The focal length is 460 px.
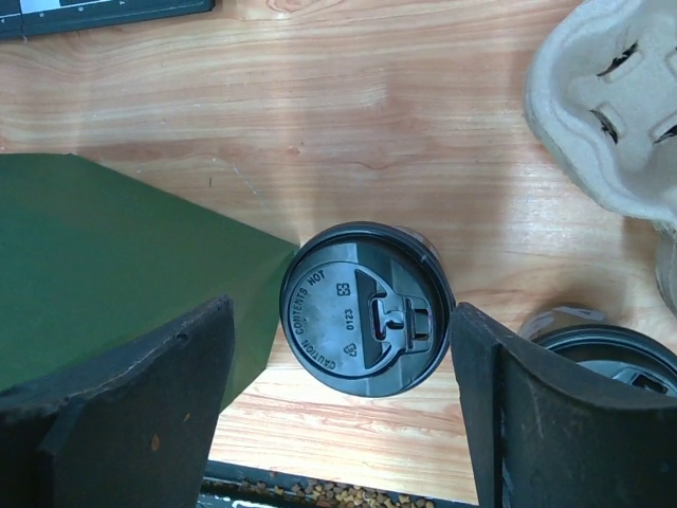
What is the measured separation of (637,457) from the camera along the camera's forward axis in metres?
0.049

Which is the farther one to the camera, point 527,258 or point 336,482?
point 336,482

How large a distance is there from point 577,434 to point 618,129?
22.1cm

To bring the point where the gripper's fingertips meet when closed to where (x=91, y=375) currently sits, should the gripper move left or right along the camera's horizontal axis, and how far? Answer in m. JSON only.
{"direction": "left", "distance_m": 0.046}

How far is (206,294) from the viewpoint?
23.1cm

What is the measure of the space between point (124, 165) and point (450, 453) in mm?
335

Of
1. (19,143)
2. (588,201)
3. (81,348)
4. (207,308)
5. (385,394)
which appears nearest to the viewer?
(207,308)

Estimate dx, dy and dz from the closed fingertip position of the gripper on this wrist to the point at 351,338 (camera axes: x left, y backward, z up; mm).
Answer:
(-6, -71, -24)

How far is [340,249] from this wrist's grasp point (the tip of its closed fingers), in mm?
66

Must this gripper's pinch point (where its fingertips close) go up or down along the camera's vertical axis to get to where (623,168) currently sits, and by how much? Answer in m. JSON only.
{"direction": "up", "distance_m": 0.060}

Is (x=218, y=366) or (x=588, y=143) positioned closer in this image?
(x=218, y=366)

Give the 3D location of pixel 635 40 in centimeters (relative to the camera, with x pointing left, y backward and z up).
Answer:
(-14.6, -21.4, 10.5)

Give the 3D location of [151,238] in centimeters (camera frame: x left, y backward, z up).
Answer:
(10.9, -27.1, 0.9)

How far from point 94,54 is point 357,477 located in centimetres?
38.8

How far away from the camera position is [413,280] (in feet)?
0.662

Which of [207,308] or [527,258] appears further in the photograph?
[527,258]

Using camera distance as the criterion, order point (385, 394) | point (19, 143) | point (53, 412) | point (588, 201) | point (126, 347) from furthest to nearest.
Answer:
point (19, 143), point (588, 201), point (385, 394), point (126, 347), point (53, 412)

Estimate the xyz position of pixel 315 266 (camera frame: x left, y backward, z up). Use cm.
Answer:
(1.1, -21.8, -0.6)

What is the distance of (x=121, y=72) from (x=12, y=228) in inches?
6.78

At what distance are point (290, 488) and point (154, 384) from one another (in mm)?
344

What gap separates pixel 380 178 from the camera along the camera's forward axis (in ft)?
0.999

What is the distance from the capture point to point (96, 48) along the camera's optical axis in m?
0.351

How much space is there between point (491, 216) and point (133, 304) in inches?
8.31

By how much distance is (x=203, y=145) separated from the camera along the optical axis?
340 mm

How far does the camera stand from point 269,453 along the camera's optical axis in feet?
1.255

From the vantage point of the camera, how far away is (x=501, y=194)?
282 millimetres

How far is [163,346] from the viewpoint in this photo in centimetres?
10.1
